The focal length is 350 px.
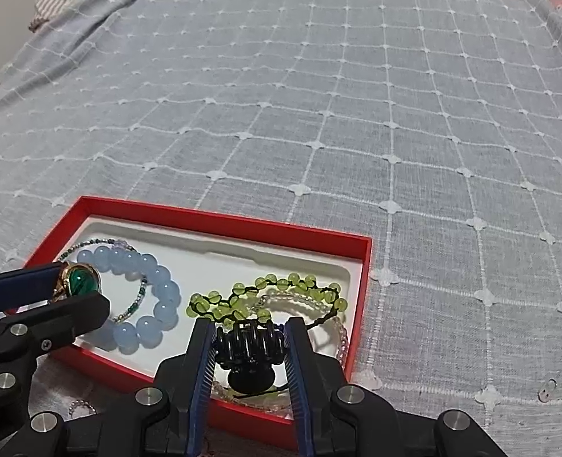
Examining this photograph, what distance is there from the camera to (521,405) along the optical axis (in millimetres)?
150

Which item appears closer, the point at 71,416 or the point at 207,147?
the point at 71,416

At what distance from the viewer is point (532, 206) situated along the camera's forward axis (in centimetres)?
27.1

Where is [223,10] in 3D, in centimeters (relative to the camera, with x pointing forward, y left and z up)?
(70.3, 12.5, 51.3)

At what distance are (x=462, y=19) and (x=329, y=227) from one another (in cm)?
62.0

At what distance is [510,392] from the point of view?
15.7cm

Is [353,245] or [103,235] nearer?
[353,245]

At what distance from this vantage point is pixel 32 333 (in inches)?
3.95

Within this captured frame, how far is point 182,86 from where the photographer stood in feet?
1.563

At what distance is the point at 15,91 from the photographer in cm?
54.5

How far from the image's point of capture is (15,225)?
0.271 m

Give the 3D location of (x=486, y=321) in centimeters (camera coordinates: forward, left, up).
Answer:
(19.4, -13.4, -5.8)

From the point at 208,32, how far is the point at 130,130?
415 millimetres

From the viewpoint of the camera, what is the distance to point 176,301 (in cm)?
16.7

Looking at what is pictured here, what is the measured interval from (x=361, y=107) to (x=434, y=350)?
312 mm

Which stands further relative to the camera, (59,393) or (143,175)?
(143,175)

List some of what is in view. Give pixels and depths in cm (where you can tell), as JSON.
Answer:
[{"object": "green stone", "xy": [78, 282], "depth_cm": 14.4}, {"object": "light blue bead bracelet", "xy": [160, 293]}, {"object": "green bead bracelet", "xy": [263, 290]}, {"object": "grey-blue checked bedspread", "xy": [377, 110], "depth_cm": 40.0}, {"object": "thin ring", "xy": [80, 404]}, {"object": "red jewelry box", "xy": [354, 247], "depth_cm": 17.2}]

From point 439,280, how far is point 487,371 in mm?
71
